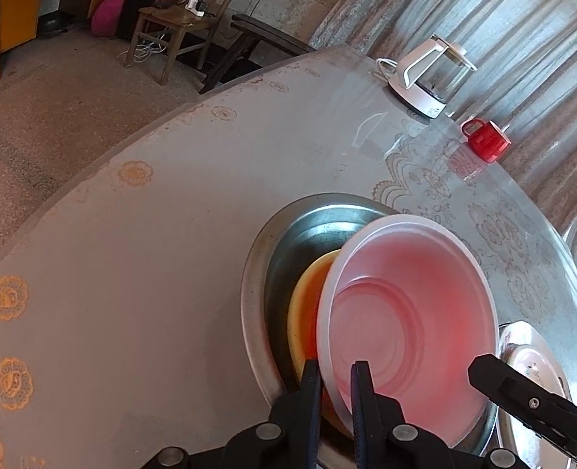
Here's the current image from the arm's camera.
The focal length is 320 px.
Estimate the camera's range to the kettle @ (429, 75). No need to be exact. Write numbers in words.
fifty-four centimetres
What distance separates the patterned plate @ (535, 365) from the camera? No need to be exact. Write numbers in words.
twenty-three centimetres
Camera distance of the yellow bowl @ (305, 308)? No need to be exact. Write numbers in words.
fourteen centimetres
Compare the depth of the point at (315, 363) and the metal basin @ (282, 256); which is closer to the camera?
the point at (315, 363)
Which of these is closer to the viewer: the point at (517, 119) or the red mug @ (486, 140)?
the red mug @ (486, 140)
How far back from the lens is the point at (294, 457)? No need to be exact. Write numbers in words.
six centimetres
